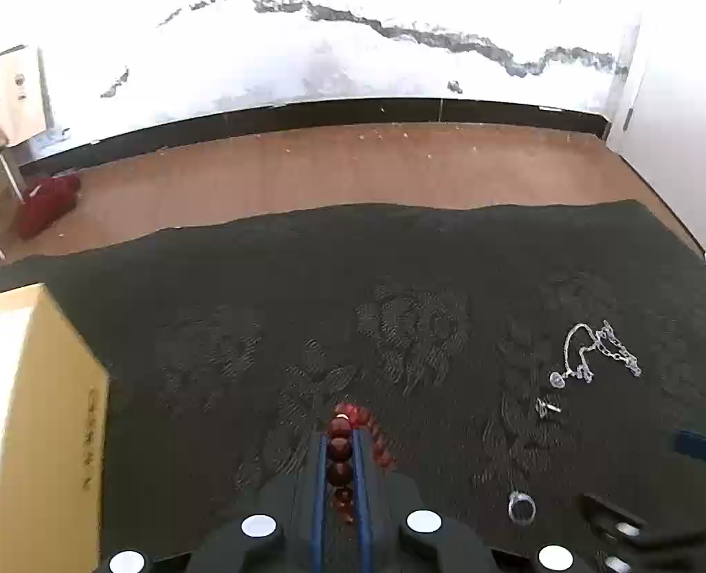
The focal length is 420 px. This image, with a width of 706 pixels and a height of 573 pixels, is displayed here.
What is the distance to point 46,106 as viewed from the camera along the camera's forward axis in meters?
1.16

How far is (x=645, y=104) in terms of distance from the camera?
1.31 metres

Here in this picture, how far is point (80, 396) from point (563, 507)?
0.33 meters

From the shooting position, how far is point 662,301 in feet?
1.17

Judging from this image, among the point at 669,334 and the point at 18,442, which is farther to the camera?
the point at 669,334

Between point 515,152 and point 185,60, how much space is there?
1212 millimetres

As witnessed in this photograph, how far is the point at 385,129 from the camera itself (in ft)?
4.94

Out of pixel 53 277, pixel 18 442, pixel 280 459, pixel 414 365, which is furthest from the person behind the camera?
pixel 53 277

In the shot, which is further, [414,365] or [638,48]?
[638,48]

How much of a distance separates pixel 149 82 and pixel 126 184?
37.5 centimetres

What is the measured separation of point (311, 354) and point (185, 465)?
0.12 metres

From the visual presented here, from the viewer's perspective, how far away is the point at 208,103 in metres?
1.35

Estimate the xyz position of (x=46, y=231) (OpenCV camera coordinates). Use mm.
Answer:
(-1022, -220, 1144)

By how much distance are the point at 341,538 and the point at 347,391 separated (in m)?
0.10

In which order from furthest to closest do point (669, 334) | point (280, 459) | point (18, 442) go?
point (669, 334) → point (280, 459) → point (18, 442)

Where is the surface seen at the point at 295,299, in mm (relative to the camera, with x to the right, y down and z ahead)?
(-47, 11, 342)

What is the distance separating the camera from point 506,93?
1493mm

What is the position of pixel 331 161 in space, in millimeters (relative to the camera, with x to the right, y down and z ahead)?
(-68, -409, 1340)

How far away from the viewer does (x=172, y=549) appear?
20.5cm

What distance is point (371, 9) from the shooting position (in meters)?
1.21

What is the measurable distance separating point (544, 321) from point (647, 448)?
14.0 centimetres

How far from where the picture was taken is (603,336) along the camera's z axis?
323 mm
